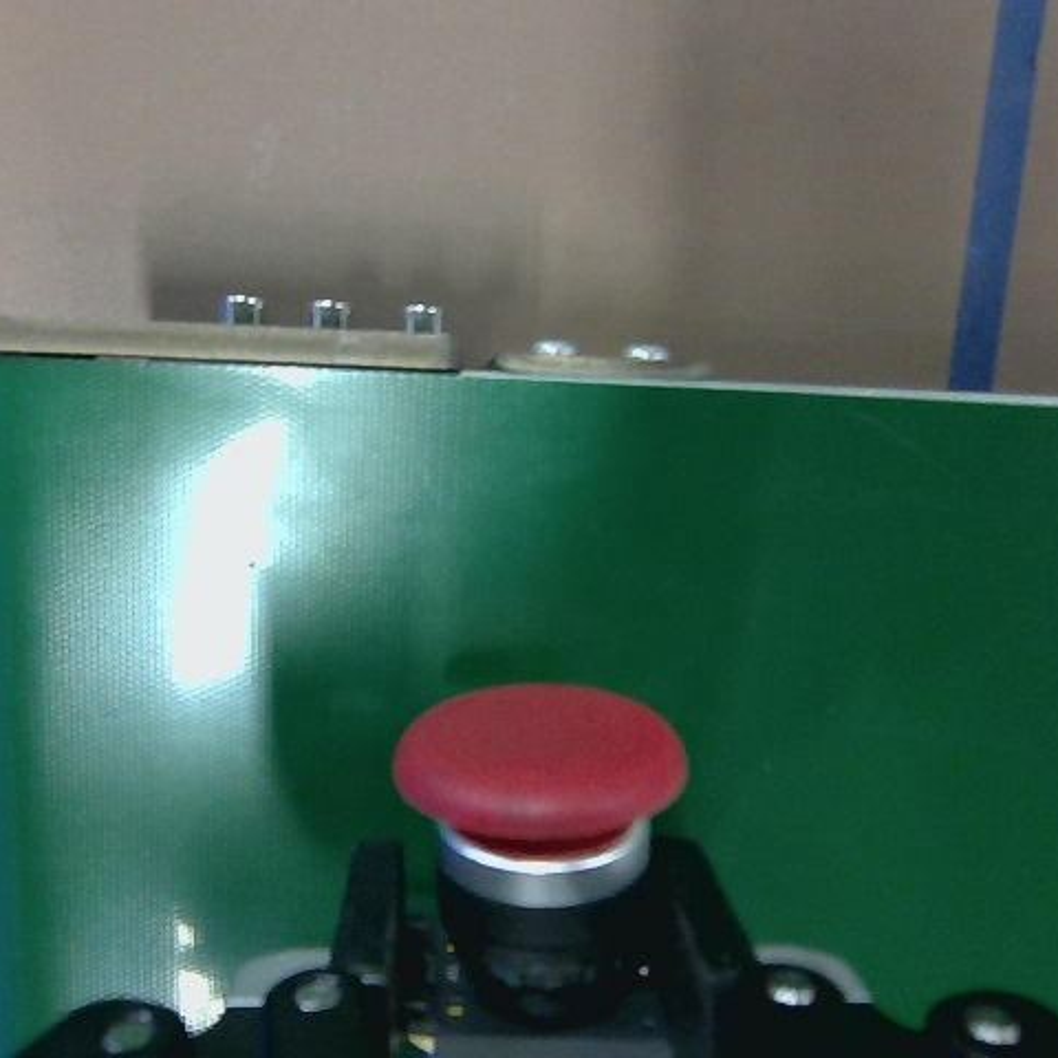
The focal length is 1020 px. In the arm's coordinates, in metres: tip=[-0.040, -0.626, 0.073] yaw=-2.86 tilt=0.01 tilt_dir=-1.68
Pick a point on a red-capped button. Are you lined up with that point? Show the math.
Red-capped button: at (541, 770)
Going straight down, the gripper lands at: (541, 899)
Offset right in the image: about -0.001 m
Offset up in the image: about 0.027 m
Image right, in the arm's axes = (cos(yaw), sin(yaw)) = (cos(-2.86), sin(-2.86)) = (-0.961, -0.278)
Image up, in the arm's axes = (-sin(yaw), cos(yaw)) = (0.278, -0.961)
Move = offset right * image right + offset up * image up = -0.001 * (-0.961, -0.278) + 0.027 * (0.278, -0.961) = (0.008, -0.026) m
Goal = tip + move = (-0.040, -0.626) + (0.008, -0.026) = (-0.032, -0.652) m
Length of the move = sqrt(0.008^2 + (-0.026)^2) = 0.027 m
Lined up (within 0.02 m)? 0.027 >= 0.02, so no
